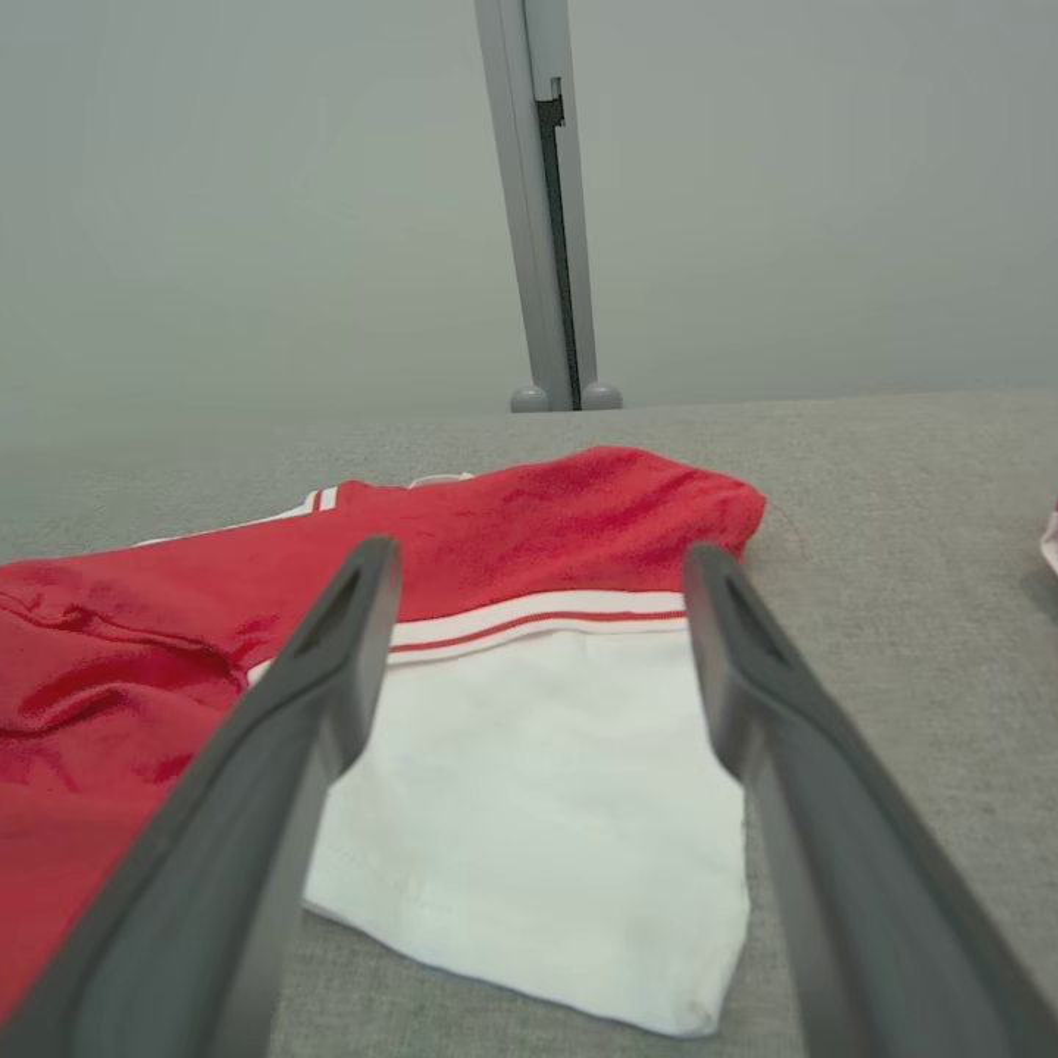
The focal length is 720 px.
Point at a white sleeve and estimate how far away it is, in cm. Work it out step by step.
Pixel: (553, 764)
Opposite edges: (504, 987), (603, 624)
Apparent size = sqrt((603 - 504)^2 + (987 - 624)^2) = 376 px
Physical size: about 10.2 cm
Distance from the camera = focal length * physical size / apparent size = 720 * 10.2 / 376 = 19.5 cm
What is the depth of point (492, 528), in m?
0.24
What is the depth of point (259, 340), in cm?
71.5
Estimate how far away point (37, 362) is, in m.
0.77
